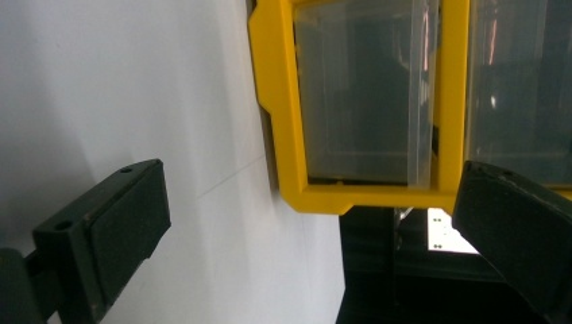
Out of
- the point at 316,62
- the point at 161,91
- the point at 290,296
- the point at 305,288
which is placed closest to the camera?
the point at 161,91

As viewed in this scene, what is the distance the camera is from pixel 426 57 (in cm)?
15.2

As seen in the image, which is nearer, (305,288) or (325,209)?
(325,209)

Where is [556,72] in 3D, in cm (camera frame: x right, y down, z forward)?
(13.2, -4.4, 14.2)

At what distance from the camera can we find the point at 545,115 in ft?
0.48

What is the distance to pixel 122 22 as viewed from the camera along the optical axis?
101 millimetres

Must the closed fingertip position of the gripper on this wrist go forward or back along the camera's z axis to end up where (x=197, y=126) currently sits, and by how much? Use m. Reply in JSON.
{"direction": "forward", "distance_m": 0.026}

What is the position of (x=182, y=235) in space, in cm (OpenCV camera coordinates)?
(-4.5, 3.3, 12.9)

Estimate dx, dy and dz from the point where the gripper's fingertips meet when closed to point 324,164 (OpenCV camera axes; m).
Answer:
(0.018, -0.005, 0.089)

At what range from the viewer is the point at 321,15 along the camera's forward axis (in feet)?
0.57

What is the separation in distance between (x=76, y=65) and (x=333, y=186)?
15.5 cm

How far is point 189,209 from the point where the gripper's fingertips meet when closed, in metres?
0.06

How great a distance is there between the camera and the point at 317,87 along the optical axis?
0.19 metres

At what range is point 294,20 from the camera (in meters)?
0.18

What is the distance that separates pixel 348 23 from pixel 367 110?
0.170ft

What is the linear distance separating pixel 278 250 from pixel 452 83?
0.16 m

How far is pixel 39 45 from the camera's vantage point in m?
0.08

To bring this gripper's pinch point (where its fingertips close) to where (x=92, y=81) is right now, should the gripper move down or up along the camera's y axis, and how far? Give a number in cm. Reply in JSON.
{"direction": "up", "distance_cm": 3.2}

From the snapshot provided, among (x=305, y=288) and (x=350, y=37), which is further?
(x=305, y=288)

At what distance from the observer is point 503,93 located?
5.93 inches

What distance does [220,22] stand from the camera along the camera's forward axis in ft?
0.51

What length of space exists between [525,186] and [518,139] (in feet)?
0.35

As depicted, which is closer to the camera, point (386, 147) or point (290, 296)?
point (386, 147)

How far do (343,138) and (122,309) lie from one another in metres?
0.15

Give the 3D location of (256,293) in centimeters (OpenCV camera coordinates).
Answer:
(-1.9, 8.8, 19.5)

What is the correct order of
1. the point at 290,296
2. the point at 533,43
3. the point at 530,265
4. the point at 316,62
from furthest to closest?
the point at 290,296 > the point at 316,62 > the point at 533,43 > the point at 530,265

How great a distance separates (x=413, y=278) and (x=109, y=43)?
4.556ft
